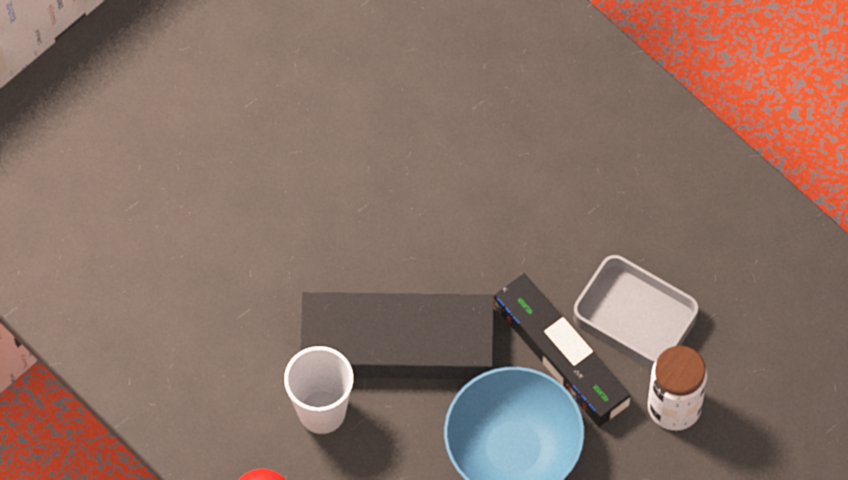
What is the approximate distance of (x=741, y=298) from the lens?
170.39 inches

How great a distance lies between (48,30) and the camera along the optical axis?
14.539 ft

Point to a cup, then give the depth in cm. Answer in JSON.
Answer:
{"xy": [319, 388], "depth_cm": 427.6}

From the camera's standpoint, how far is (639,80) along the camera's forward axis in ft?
14.571

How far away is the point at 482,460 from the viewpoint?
4.246 metres

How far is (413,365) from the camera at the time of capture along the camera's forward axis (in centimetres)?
425.3

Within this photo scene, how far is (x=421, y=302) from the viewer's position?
4.283 m

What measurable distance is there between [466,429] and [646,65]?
52.5 cm

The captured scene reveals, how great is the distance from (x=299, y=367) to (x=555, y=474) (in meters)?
0.320

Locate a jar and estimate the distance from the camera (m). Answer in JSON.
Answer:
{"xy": [677, 388], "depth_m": 4.151}

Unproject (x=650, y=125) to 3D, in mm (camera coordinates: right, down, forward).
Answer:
(273, -138, 4418)

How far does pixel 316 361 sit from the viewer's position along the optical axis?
421.6cm

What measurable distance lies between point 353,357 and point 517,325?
19.7 centimetres

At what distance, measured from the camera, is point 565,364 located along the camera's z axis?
4.257m

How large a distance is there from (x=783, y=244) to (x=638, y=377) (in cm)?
24.4

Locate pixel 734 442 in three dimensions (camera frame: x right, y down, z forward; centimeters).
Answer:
(36.1, 23.5, 425.7)
